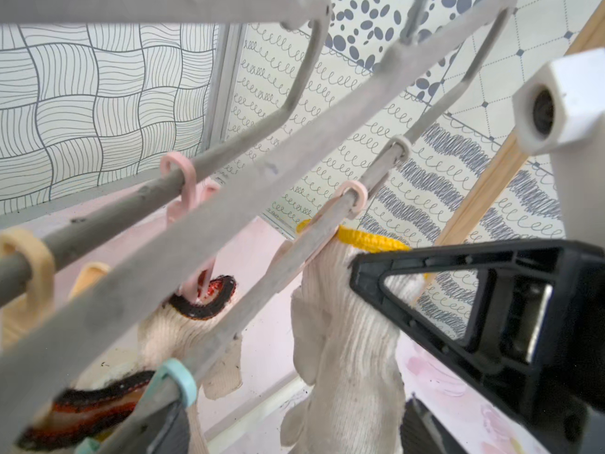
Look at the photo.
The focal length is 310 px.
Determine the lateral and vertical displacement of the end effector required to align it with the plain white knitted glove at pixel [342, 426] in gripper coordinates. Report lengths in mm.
23 mm right / 56 mm down
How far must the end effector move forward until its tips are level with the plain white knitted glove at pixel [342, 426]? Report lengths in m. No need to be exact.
about 0.04 m
